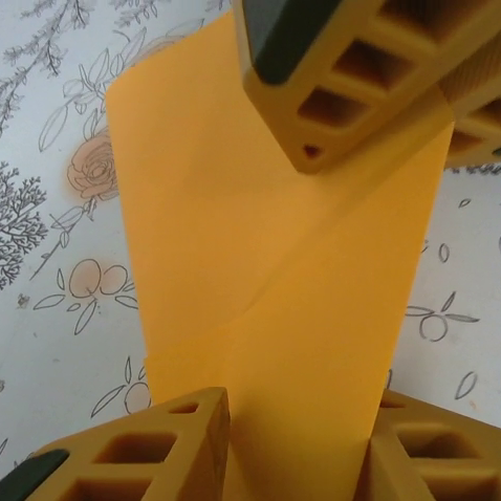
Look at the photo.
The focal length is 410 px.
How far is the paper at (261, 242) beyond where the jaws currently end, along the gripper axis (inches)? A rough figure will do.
1 inch
